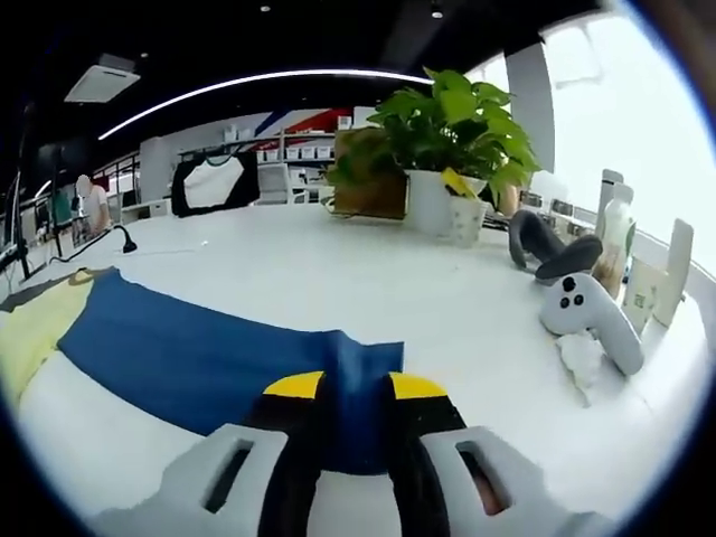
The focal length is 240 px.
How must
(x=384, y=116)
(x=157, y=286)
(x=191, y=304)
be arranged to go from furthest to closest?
1. (x=384, y=116)
2. (x=157, y=286)
3. (x=191, y=304)

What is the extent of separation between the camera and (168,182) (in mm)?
4338

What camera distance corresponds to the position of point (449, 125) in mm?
332

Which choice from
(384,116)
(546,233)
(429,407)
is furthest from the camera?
(384,116)

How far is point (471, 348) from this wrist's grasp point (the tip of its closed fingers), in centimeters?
7.4

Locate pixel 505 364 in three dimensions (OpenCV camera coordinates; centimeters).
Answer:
(10.2, 6.6, 12.8)

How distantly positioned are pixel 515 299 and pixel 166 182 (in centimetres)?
686.4

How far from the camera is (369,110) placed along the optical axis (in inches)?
169.55

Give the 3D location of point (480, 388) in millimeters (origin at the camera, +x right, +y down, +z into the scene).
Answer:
(74, 72, 112)

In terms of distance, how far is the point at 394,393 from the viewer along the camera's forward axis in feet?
0.291

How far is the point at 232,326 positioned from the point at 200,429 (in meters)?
0.093

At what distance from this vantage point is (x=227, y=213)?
73.7 cm

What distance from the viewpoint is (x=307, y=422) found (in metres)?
0.069

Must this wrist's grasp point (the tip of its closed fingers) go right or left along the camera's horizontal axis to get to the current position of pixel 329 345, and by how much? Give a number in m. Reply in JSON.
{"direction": "left", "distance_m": 0.027}

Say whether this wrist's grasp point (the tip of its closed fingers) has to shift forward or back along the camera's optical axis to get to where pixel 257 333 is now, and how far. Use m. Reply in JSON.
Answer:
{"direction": "forward", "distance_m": 0.028}

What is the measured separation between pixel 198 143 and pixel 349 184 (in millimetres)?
5862

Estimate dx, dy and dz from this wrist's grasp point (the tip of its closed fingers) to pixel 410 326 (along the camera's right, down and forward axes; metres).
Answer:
(0.031, -0.010, 0.048)

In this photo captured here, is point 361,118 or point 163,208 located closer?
point 163,208

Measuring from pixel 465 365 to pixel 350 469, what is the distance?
98mm

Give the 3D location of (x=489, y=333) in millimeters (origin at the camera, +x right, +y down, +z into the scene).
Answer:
(107, 53, 161)

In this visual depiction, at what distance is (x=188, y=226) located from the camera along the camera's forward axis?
0.540 meters

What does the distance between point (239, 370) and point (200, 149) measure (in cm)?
619.3

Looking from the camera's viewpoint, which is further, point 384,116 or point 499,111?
point 384,116

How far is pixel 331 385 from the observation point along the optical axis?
0.109 meters

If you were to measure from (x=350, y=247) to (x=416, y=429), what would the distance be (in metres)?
0.308

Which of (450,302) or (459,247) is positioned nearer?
(450,302)

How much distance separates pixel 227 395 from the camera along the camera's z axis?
10.1 centimetres
